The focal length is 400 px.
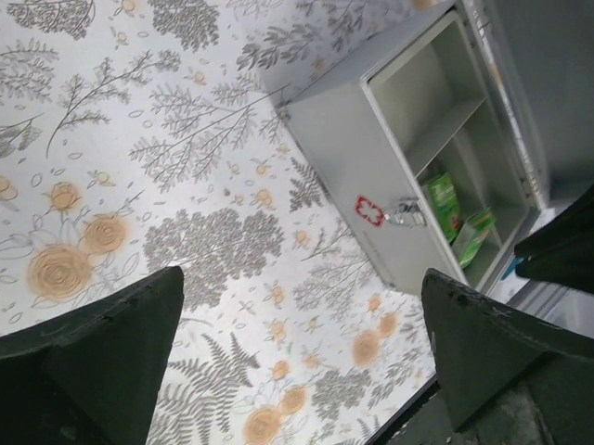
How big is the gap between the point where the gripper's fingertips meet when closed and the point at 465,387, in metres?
0.067

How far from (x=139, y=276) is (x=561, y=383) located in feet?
1.018

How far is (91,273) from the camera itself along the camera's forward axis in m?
0.304

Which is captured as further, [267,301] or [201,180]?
[267,301]

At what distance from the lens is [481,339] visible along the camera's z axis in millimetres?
96

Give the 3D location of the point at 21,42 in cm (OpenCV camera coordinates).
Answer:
(-18.8, -12.3, 27.5)

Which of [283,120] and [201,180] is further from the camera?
[283,120]

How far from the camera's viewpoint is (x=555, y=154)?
43.8 cm

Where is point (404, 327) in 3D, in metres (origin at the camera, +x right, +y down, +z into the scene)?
(0.136, 0.134, 0.501)

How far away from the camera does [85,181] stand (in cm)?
29.9

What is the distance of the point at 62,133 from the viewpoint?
290 mm

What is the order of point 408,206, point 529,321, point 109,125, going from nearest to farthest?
point 529,321, point 109,125, point 408,206

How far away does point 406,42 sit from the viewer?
31.7 centimetres

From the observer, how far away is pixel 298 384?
414 millimetres

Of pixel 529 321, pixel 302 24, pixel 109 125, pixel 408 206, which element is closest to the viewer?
pixel 529 321

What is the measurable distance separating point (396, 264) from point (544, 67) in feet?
0.801

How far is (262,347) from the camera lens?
0.388m

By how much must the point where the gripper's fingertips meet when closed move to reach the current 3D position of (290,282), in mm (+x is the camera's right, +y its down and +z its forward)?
(-7, 40, 255)

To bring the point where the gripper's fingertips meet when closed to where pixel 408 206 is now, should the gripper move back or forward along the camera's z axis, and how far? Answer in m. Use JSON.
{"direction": "forward", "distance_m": 0.192}

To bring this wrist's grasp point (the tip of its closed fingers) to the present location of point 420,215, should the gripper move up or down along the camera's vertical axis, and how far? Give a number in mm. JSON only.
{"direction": "up", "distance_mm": 26}

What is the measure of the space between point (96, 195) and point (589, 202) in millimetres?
373

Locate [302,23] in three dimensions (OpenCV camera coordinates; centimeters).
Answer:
(0.5, -19.9, 39.9)

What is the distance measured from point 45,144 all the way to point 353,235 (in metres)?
0.299

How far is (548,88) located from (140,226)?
41.2 centimetres

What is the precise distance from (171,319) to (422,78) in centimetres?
33.9

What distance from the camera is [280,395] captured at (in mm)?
402
